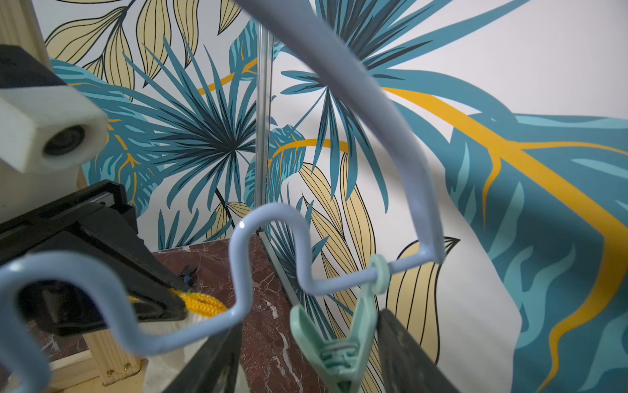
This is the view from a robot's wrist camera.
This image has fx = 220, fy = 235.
* **farther-by the spot at pixel (x=331, y=98) vs the spot at pixel (x=559, y=317):** 22 cm
* **farther-by the spot at pixel (x=419, y=278) vs the spot at pixel (x=532, y=105):** 10 cm
* **distance camera to the spot at pixel (x=523, y=112):** 18 cm
* **distance from camera to the spot at pixel (x=520, y=48):** 18 cm
* **distance from the spot at pixel (x=523, y=112) to the spot at pixel (x=419, y=278):** 18 cm
* **3D dist the spot at pixel (x=331, y=98) to the spot at pixel (x=532, y=105):** 28 cm
* **distance from camera to the spot at pixel (x=459, y=137):** 22 cm
